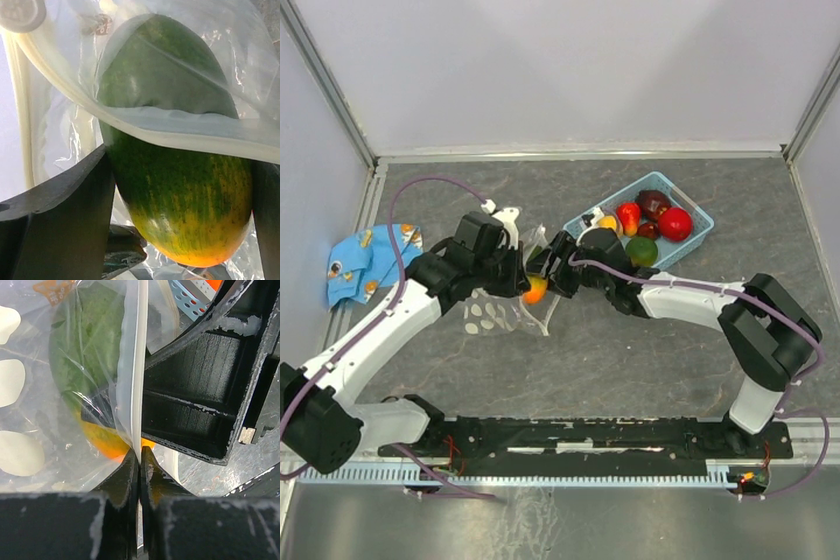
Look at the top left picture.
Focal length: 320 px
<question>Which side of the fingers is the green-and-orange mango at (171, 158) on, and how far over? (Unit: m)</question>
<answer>left: 0.004</answer>
